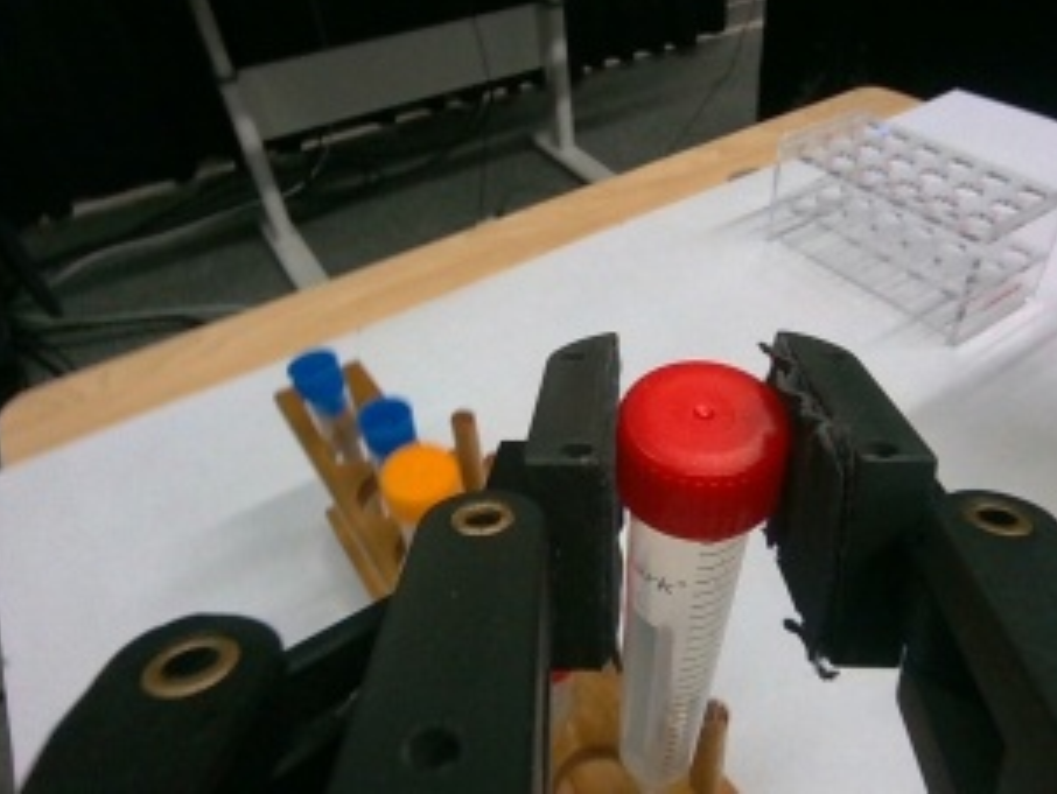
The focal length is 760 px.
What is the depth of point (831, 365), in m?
0.094
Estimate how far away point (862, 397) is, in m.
0.086
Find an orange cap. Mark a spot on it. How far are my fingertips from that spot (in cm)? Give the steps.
Where the fingertips would meet: at (687, 426), depth ≈ 11.4 cm
Orange cap: at (418, 470), depth ≈ 20.7 cm
Ahead = object depth - fingertip depth = 20.7 - 11.4 = 9.3 cm
Right of the fingertips ≈ -6.5 cm
Down from the fingertips ≈ 1.8 cm
Straight-line distance = √(ahead² + right² + down²) = √(9.3² + (-6.5)² + 1.8²) = 11.5 cm
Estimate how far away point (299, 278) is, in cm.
160.3
